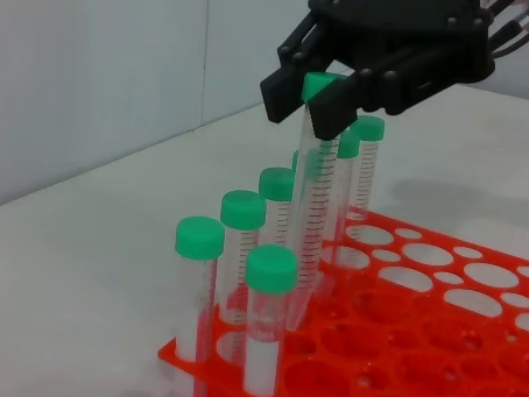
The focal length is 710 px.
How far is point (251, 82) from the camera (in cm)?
79.1
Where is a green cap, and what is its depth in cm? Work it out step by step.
Pixel: (272, 263)
Edges: (246, 269), (297, 269)
Apparent size = 297 - 246 = 51 px
Real size ≈ 2.0 cm
Distance = focal length × real size / apparent size = 710 × 2.0 / 51 = 27.8 cm
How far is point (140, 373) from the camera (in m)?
0.40
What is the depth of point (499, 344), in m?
0.35
